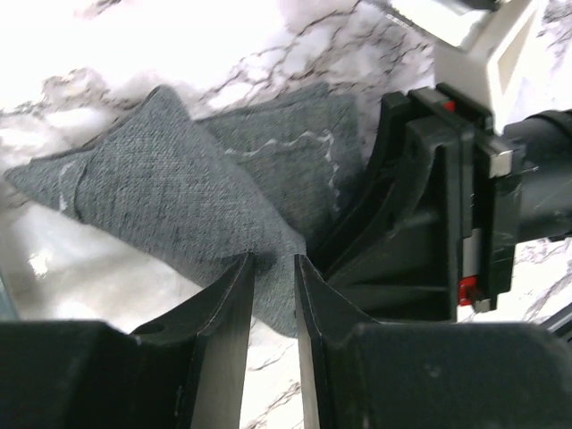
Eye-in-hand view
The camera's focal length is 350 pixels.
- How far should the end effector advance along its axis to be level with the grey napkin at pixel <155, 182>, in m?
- 0.020 meters forward.
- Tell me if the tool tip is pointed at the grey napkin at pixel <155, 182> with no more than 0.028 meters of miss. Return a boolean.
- False
